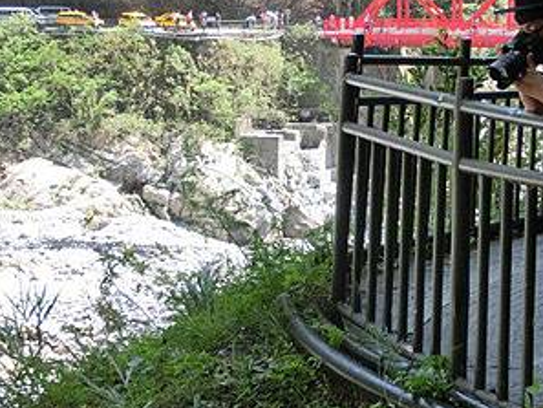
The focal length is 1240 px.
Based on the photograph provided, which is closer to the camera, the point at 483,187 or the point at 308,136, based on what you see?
the point at 483,187

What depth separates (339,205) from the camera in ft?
15.2

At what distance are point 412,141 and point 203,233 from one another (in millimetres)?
23607

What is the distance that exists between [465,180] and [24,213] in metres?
27.0

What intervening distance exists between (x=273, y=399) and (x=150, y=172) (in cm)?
3038

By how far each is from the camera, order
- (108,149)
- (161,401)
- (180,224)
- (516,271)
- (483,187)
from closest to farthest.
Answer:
(483,187) < (161,401) < (516,271) < (180,224) < (108,149)

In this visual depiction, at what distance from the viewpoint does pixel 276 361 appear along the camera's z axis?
15.2 feet

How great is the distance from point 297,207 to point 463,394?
2511 cm

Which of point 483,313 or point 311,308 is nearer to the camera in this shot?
point 483,313

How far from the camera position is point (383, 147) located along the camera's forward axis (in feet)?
14.3

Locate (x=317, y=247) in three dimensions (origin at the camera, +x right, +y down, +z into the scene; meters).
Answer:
(0.23, 0.22, 6.25)

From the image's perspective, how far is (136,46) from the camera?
3888 cm

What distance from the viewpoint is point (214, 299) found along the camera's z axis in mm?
5873

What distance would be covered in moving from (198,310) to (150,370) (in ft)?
3.01

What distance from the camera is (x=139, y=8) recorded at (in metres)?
45.5

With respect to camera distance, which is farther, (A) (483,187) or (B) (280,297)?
(B) (280,297)

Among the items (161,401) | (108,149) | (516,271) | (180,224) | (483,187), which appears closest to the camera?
(483,187)

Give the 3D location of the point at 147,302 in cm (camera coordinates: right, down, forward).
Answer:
(-167, 133, 1683)

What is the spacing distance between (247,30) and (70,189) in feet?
36.8

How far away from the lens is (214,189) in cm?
3061

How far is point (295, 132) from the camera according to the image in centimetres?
3640

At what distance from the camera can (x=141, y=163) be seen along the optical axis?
35.3 metres

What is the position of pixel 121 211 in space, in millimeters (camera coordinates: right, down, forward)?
(-3636, 171, 30322)
